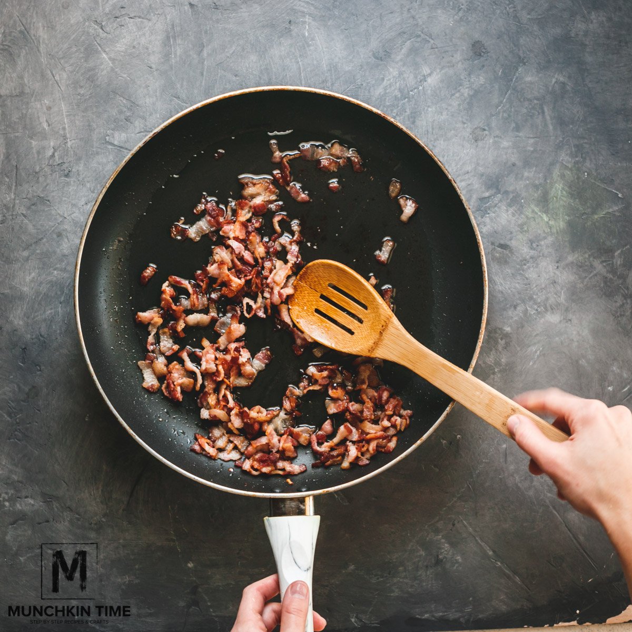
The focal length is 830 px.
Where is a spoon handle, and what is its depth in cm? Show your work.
Position in the image: (457, 381)
Endpoints: (381, 337), (565, 440)
Span in the image = sqrt((565 - 381)**2 + (440 - 337)**2) = 211 px
Physical span ~ 13.7 cm
Distance from the camera = focal length * physical span / span in the image = 830 * 13.7 / 211 = 53.9 cm
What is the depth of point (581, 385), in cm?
61.1
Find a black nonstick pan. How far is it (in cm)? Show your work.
Position in the image: (328, 231)
Endpoints: (78, 310), (473, 220)
Span in the image = sqrt((473 - 78)**2 + (310 - 220)**2) = 405 px
Physical span ~ 28.8 cm
Distance from the camera = focal length * physical span / span in the image = 830 * 28.8 / 405 = 59.0 cm
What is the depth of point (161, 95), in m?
0.603
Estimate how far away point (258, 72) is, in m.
0.605
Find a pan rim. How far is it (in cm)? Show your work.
Position in the image: (86, 234)
Endpoints: (269, 496), (282, 85)
Span in the image = sqrt((282 - 269)**2 + (496 - 85)**2) = 411 px
Physical span ~ 27.5 cm
Distance from the camera = focal length * physical span / span in the image = 830 * 27.5 / 411 = 55.5 cm
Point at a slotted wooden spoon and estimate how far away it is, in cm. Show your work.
Position in the image: (386, 338)
Endpoints: (294, 282), (565, 439)
Span in the image = sqrt((565 - 294)**2 + (439 - 282)**2) = 313 px
Physical span ~ 21.4 cm
Distance from the camera = focal length * physical span / span in the image = 830 * 21.4 / 313 = 56.7 cm
